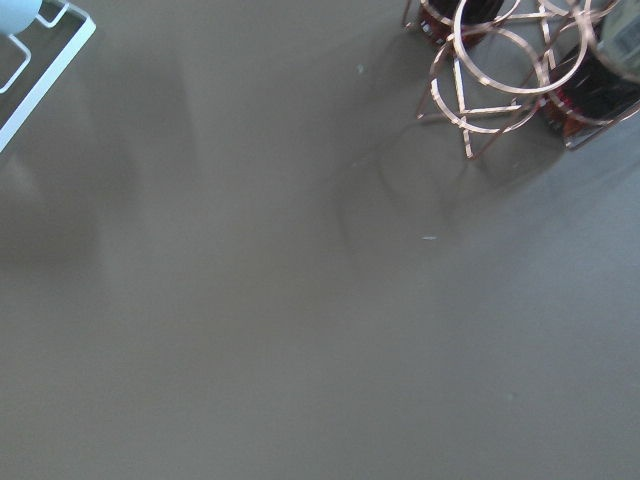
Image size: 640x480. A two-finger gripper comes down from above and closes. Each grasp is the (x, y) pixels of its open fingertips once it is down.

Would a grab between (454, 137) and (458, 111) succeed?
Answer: Yes

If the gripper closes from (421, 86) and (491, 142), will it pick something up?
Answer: No

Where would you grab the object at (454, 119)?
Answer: [[439, 126], [456, 110]]

